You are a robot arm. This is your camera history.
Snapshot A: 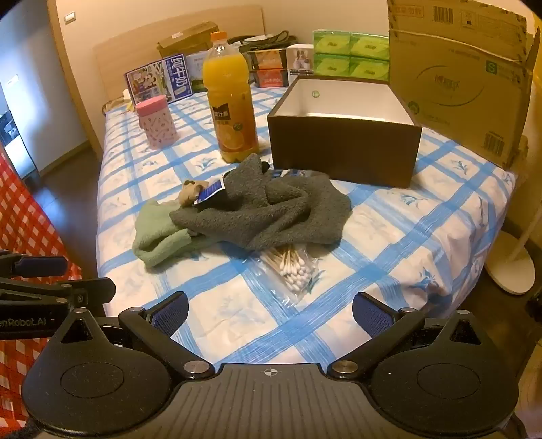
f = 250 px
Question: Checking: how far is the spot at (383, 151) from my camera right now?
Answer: 0.356 m

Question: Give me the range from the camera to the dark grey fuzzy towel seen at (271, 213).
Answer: 0.299 m

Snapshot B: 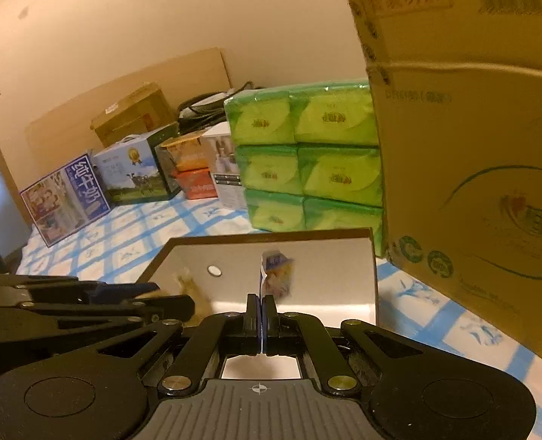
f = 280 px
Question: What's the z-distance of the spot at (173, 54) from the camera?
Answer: 1.457 m

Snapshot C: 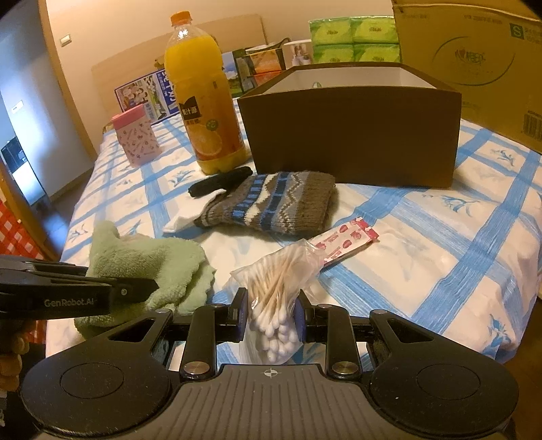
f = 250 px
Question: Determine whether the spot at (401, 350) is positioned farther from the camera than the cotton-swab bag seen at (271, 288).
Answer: no

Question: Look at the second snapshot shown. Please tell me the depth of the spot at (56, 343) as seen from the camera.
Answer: 0.076 m

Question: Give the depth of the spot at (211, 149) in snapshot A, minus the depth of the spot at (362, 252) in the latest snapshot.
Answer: 0.357 m

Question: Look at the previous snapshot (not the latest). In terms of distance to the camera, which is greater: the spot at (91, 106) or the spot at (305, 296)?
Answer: the spot at (91, 106)

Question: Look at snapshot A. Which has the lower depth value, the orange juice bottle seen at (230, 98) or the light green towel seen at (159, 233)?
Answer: the light green towel

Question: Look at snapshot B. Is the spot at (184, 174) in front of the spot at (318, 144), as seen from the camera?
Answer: no

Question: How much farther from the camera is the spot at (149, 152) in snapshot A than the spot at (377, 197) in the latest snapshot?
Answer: 0.355 m

